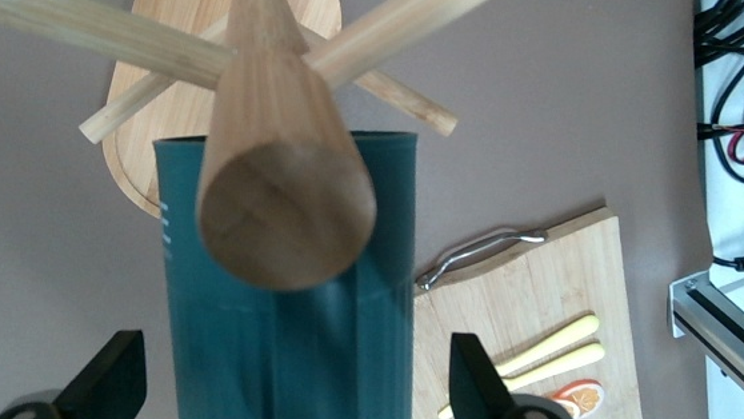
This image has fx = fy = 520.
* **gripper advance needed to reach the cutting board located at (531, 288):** 0.290 meters
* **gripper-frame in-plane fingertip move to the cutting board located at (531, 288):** 0.189 meters right, then 0.072 meters down
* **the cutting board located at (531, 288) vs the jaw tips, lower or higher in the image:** higher
